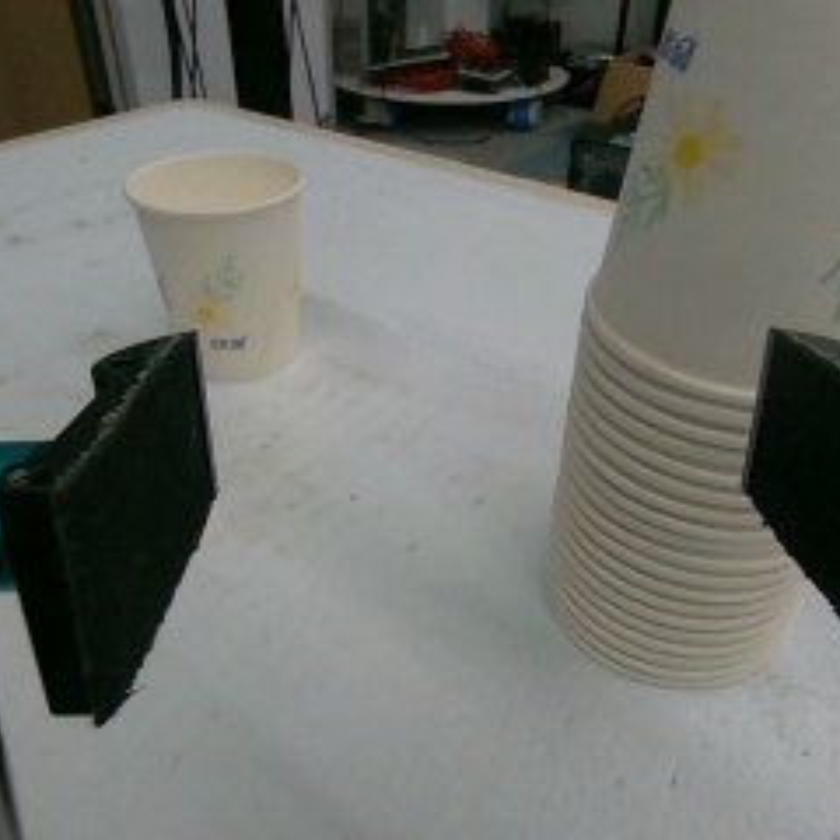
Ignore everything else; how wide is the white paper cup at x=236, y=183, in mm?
approximately 56 mm

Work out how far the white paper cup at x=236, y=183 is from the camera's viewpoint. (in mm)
approximately 333 mm

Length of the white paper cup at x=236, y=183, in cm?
approximately 10.0 cm

